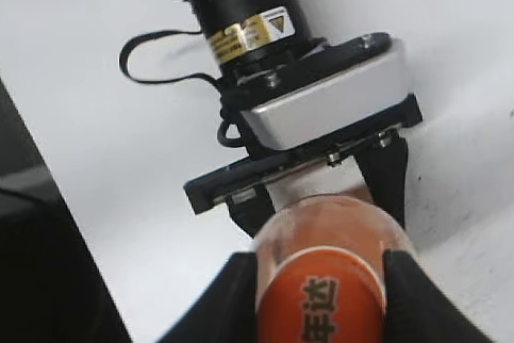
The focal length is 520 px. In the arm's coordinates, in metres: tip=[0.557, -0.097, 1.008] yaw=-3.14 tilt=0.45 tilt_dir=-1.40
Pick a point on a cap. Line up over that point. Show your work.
Cap: pixel (319, 317)
Where the gripper would land: (322, 296)
Offset right in the image: about 0.001 m
Offset up in the image: about -0.003 m
Image right, in the arm's axes = (cos(yaw), sin(yaw)) = (cos(-3.14), sin(-3.14)) = (-1.000, -0.002)
Image up, in the arm's axes = (-sin(yaw), cos(yaw)) = (0.002, -1.000)
Move = offset right * image right + offset up * image up = 0.001 * (-1.000, -0.002) + (-0.003) * (0.002, -1.000) = (-0.001, 0.003) m
Goal = tip + move = (0.557, -0.097) + (-0.001, 0.003) = (0.556, -0.094) m
Distance to move = sqrt((-0.001)^2 + 0.003^2) = 0.003 m
Lined up before moving (within 0.02 m)? 0.003 < 0.02, so yes
